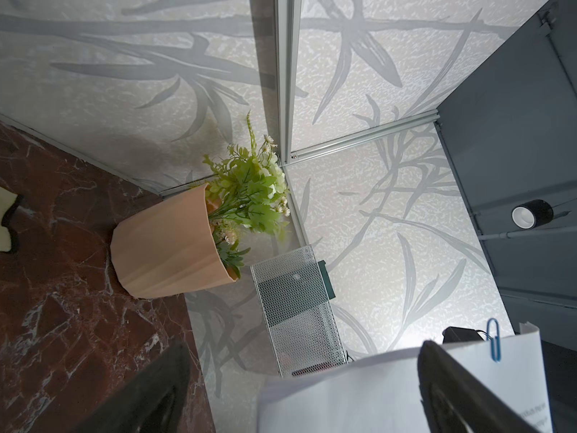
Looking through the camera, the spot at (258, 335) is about 751mm away.
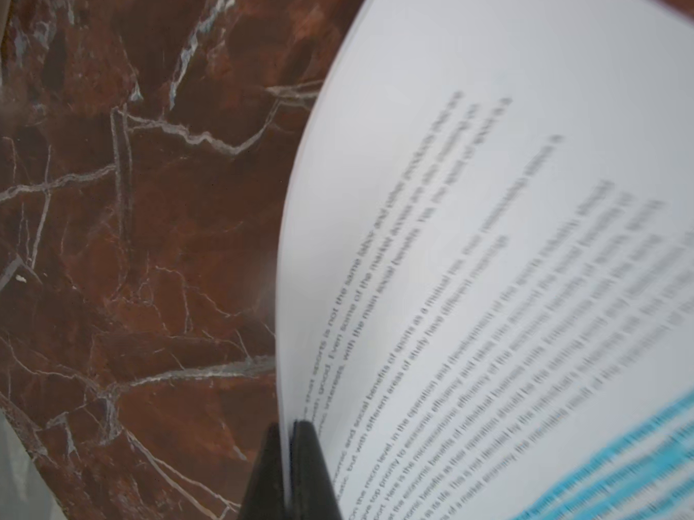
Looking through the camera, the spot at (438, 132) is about 119mm away.
